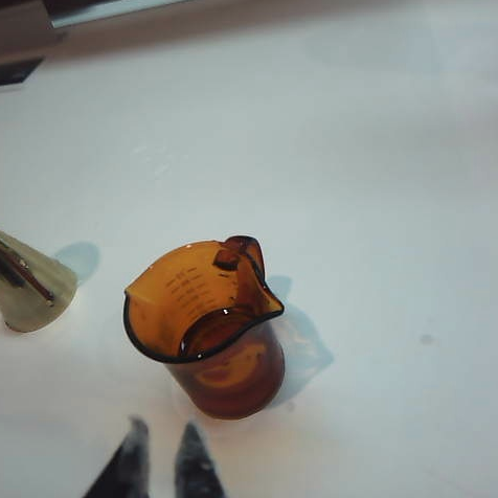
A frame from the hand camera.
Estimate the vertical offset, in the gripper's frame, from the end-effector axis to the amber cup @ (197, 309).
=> down: 6.5cm
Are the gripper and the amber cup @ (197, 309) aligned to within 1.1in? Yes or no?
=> no
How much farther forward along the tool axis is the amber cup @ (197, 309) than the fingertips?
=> roughly 11.7cm
